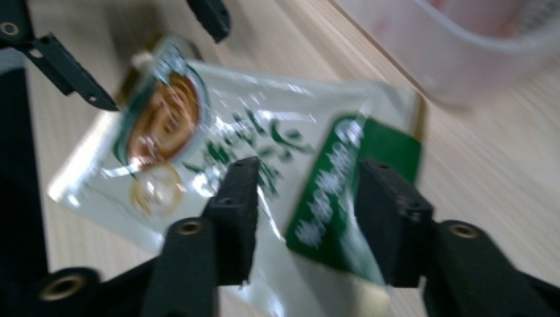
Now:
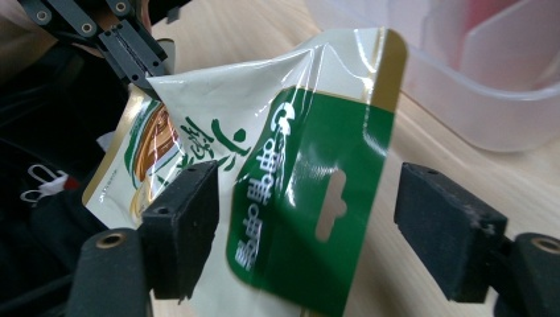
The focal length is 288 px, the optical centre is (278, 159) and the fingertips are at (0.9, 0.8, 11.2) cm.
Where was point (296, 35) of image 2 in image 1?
out of view
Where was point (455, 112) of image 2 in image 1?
[423, 59]
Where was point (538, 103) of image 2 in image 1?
[508, 54]
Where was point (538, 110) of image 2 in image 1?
[504, 61]
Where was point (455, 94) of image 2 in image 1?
[430, 37]
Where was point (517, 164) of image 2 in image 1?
[465, 117]
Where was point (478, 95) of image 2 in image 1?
[457, 39]
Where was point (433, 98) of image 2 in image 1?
[403, 43]
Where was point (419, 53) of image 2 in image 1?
out of view
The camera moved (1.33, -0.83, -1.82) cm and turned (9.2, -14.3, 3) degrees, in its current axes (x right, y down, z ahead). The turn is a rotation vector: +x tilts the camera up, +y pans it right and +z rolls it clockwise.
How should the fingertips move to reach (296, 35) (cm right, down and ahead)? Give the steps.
In image 1: out of view, so can't triangulate
Estimated depth ≈ 27.8 cm
Right of the camera = (x - centre x) × depth / focal length = (296 - 278) × 27.8 / 288 = 1.7 cm
Down from the camera = (y - centre y) × depth / focal length = (35 - 159) × 27.8 / 288 = -12.0 cm
Offset = (right, down, depth) - fingertips = (1.7, -12.0, 27.8) - (0.9, 0.8, 11.2) = (0.8, -12.8, 16.6) cm
Between the fingers? no
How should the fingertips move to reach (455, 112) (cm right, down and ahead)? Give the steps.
In image 1: (423, 59)
Lens distortion: small
Corrected for the turn = (423, 59) rotated by (-9.2, 14.3, -3) degrees = (513, 86)
Disparity in x = 513 - 455 = 58 px
Pixels from centre = 513 - 278 = 235 px
Depth = (focal length × move right - pixels from centre × move ahead) / disparity = (288 × 1.33 - 235 × (-1.82)) / 58 = (383.04 - (-427.7)) / 58 = 810.74 / 58 = 14.0 cm
Right of the camera = (x - centre x) × depth / focal length = (455 - 278) × 14.0 / 288 = 8.6 cm
Down from the camera = (y - centre y) × depth / focal length = (112 - 159) × 14.0 / 288 = -2.3 cm
Offset = (right, down, depth) - fingertips = (8.6, -2.3, 14.0) - (0.9, 0.8, 11.2) = (7.7, -3.1, 2.8) cm
Between the fingers? no
